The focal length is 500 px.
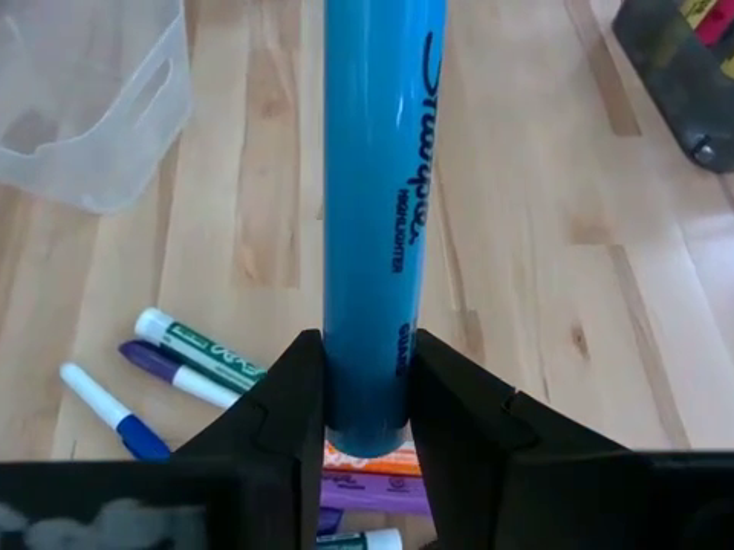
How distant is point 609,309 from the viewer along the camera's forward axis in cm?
32.7

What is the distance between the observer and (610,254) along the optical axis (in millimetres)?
346

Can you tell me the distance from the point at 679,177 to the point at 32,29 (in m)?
0.52

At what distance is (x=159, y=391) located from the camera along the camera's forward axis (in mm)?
271

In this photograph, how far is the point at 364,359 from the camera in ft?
0.29

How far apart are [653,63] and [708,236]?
5.83 inches

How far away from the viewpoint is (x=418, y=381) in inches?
3.61

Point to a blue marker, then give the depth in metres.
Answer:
[384, 199], 0.077 metres

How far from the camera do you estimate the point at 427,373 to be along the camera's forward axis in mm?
87

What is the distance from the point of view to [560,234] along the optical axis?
34.9 cm

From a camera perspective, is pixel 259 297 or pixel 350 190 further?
pixel 259 297

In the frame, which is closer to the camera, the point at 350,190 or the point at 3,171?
the point at 350,190

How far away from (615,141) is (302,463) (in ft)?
1.33

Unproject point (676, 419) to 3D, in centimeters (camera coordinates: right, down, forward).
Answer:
(17.7, 8.3, 30.0)

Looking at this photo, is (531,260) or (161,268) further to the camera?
(531,260)

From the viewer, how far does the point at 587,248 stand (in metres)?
0.35

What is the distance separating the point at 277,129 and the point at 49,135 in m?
0.17

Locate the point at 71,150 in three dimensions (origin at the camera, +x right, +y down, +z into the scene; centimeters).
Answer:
(-16.1, -6.8, 25.6)
